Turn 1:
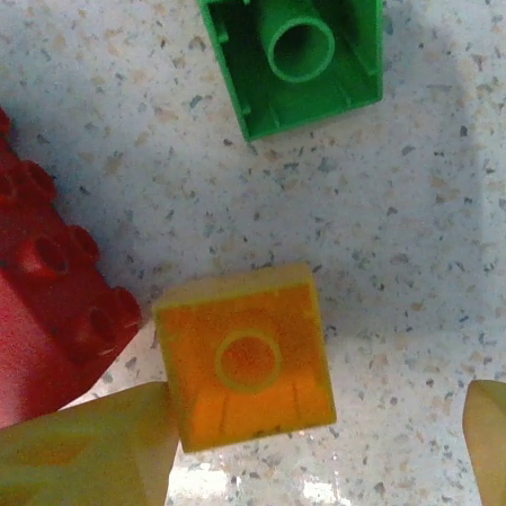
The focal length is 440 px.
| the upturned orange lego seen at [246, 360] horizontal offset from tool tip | left by 1.5 cm |
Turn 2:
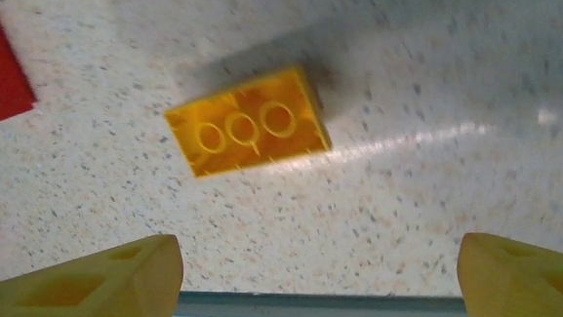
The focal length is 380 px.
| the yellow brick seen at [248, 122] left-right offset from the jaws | left by 2.6 cm |
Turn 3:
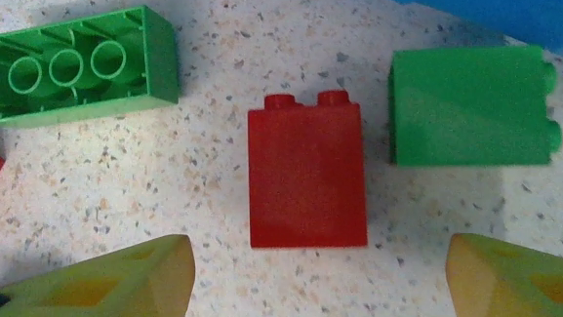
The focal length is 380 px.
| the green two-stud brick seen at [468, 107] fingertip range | 5.3 cm |
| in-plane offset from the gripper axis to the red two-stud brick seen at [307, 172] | left by 0.3 cm, then up by 1.2 cm |
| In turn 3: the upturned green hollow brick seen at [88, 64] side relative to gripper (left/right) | left |
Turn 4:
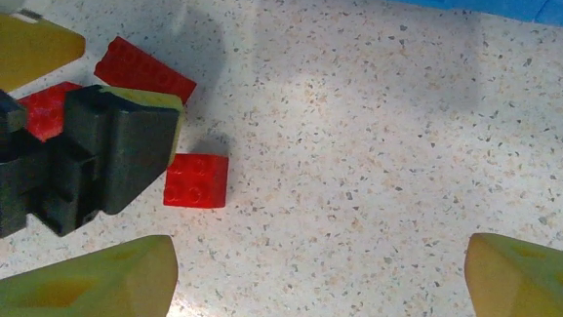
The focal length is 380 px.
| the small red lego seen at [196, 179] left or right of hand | left |
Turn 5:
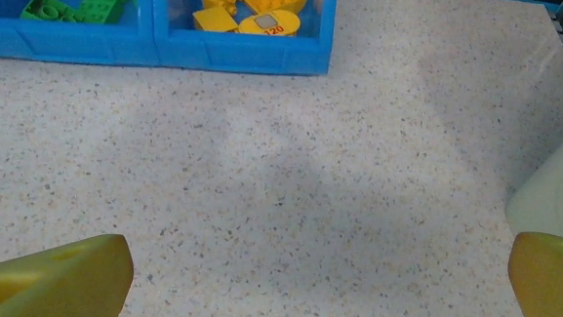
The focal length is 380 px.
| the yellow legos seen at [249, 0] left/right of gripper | left |
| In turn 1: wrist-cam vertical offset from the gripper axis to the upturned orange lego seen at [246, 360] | up by 1.2 cm |
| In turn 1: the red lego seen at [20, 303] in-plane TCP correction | left by 5.1 cm, then up by 3.0 cm |
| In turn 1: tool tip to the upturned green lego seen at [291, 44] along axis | 3.0 cm |
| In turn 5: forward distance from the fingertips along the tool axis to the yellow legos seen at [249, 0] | 35.4 cm |
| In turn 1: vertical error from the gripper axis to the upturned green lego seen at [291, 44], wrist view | up by 6.8 cm |
